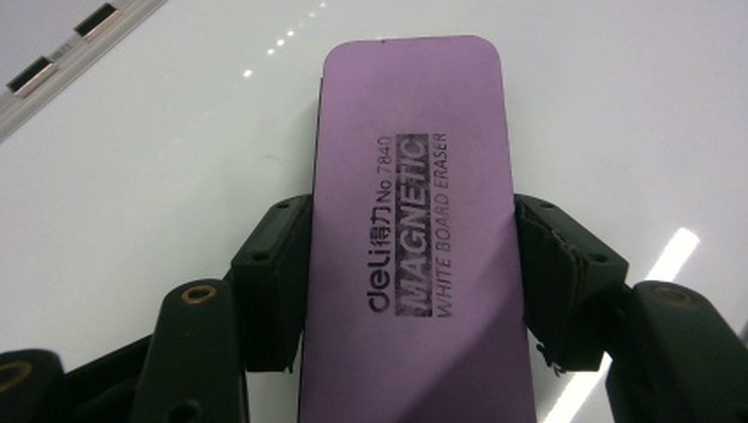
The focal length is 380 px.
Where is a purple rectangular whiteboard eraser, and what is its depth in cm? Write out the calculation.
Position in the image: (417, 356)
Edges: (313, 230), (514, 230)
Size in the image = 514 - 313 = 201 px
True size ~ 4.4 cm
Distance = focal length * true size / size in the image = 380 * 4.4 / 201 = 8.3 cm
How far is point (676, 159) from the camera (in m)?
0.123
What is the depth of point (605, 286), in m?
0.065
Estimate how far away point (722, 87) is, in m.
0.130
